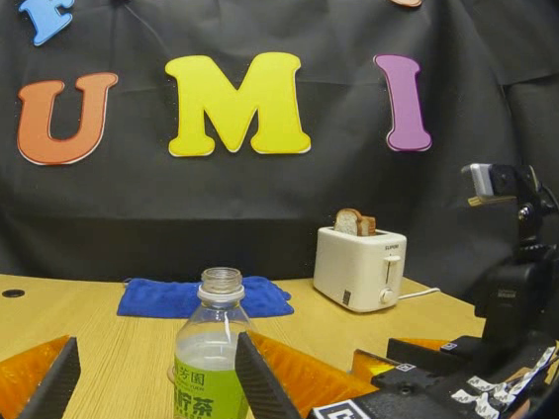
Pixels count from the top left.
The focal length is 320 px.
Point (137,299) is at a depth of twenty-one inches.
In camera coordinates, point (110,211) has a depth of twenty-four inches.
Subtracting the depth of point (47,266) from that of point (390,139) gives seven inches.
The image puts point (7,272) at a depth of twenty-two inches.
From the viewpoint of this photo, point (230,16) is twenty-eight inches away.
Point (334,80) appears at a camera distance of thirty inches.
